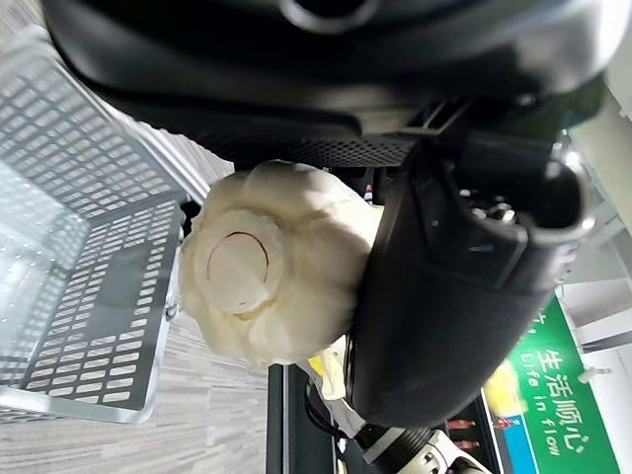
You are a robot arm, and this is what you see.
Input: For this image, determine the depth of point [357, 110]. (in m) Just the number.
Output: 0.058
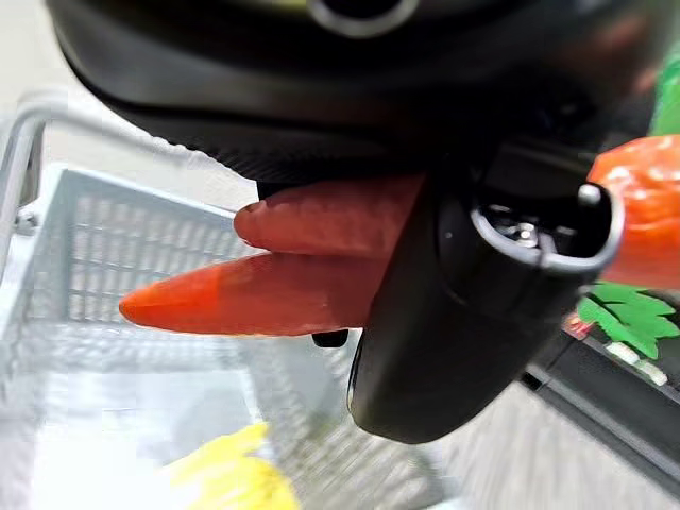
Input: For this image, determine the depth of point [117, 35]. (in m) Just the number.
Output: 0.045
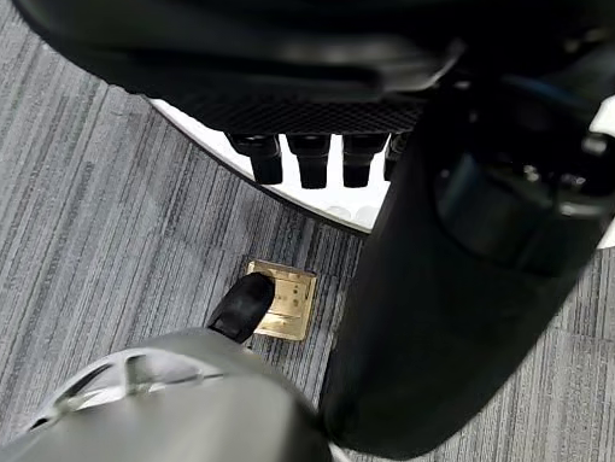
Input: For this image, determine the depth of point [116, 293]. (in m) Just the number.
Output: 0.604
